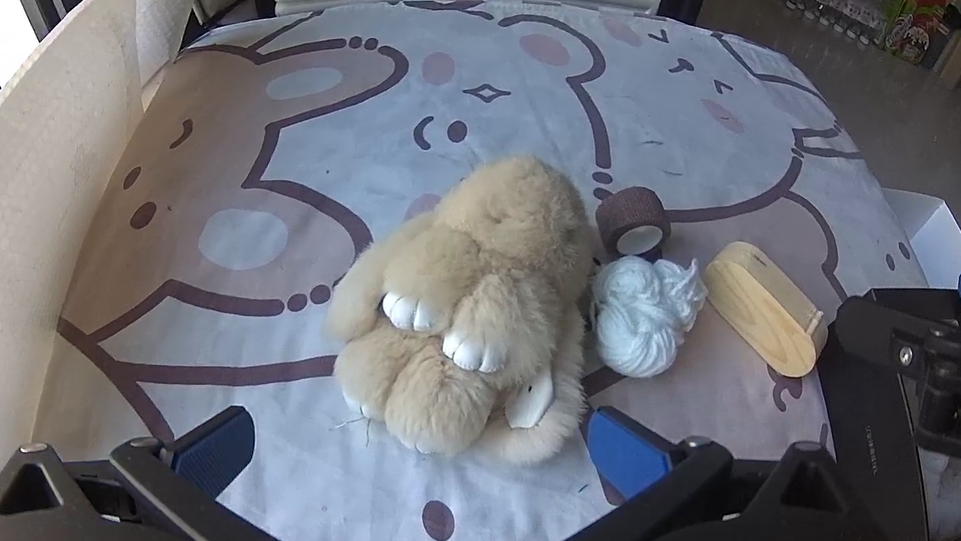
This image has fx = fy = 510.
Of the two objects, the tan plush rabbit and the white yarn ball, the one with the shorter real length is the white yarn ball.
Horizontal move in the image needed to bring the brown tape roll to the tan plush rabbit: left.
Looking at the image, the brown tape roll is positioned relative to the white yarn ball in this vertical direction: up.
